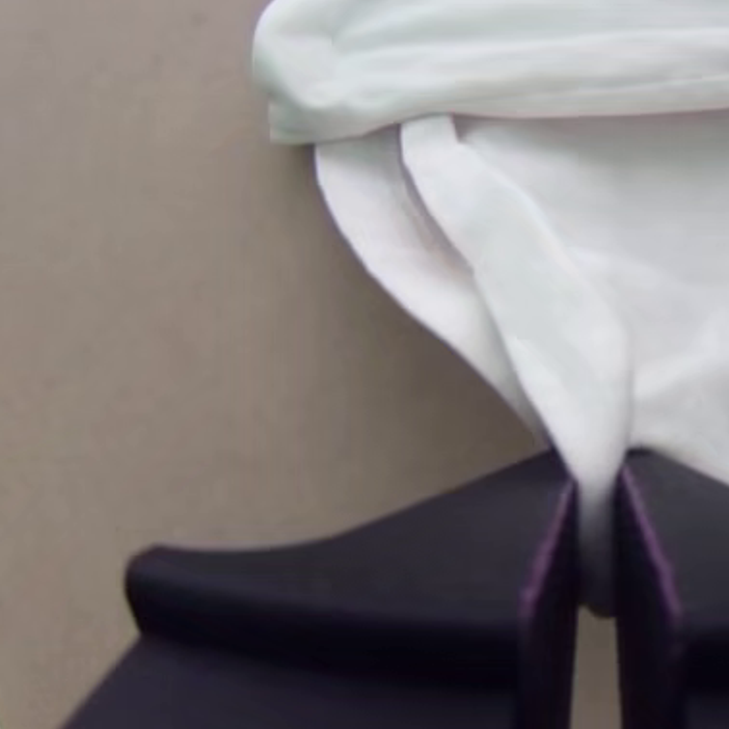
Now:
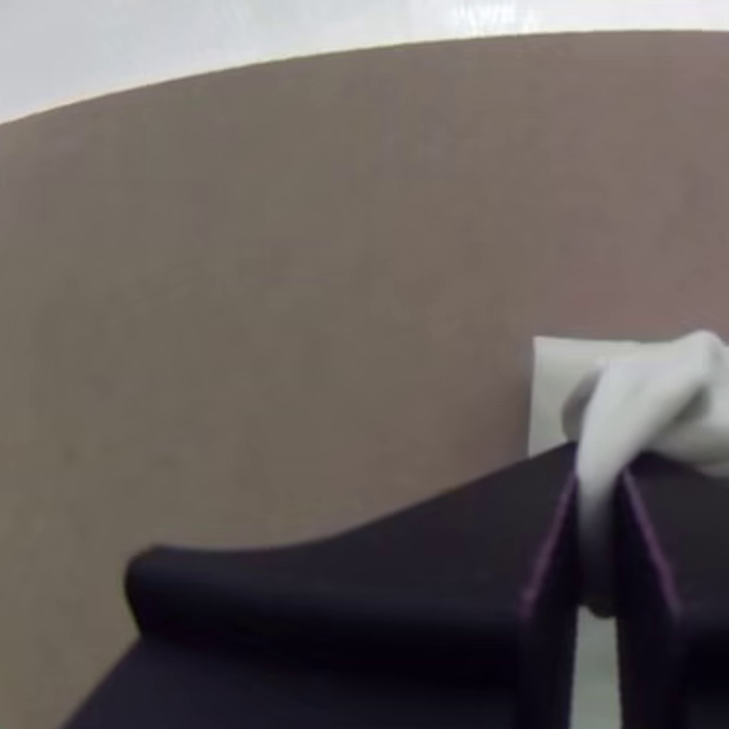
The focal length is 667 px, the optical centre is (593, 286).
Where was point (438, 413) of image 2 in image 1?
out of view
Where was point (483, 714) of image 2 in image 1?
on the gripper
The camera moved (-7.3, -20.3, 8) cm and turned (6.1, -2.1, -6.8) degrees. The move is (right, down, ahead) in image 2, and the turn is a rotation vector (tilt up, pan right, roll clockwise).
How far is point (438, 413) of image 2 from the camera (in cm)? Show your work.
Same point in image 1: out of view, so can't triangulate
Depth by eye ≈ 18.6 cm
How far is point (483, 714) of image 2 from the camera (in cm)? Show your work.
Same point in image 1: it moves with the camera, so can't triangulate
Depth by eye ≈ 3.9 cm
